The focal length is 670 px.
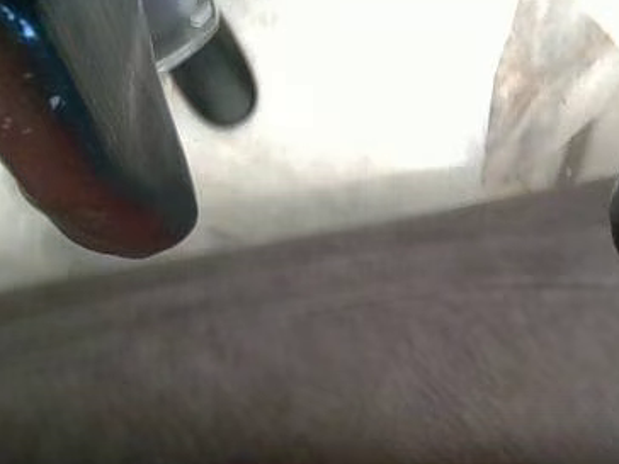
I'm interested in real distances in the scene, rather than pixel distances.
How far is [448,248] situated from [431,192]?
36.8 cm

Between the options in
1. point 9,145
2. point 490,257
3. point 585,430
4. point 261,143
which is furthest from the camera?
point 261,143

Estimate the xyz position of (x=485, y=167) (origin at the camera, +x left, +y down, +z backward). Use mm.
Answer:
(-181, -66, -687)

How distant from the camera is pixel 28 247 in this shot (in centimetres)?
64.5

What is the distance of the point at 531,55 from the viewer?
67.6 cm

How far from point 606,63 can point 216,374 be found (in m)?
0.583

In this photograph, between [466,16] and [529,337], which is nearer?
[529,337]

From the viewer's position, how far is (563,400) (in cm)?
26.9

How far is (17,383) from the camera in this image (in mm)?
277

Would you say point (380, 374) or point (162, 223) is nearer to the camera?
point (162, 223)

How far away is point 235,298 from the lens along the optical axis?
305 millimetres

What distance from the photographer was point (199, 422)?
265 mm

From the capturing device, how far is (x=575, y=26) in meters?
0.676

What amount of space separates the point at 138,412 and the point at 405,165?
0.464 meters

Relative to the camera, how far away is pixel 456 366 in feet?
0.898

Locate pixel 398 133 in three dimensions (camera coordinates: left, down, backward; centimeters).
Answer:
(-9.0, -9.8, -67.5)

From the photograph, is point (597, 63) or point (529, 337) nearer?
point (529, 337)

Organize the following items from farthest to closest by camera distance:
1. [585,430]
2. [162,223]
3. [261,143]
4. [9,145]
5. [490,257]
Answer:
[261,143] > [490,257] > [585,430] > [162,223] > [9,145]

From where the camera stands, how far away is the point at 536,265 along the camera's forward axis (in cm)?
30.4

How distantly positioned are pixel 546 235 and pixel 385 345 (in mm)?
105

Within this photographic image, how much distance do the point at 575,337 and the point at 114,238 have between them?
0.796 feet

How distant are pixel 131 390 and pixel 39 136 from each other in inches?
8.90

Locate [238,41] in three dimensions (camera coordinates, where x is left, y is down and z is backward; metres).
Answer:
(0.067, -0.181, -0.652)
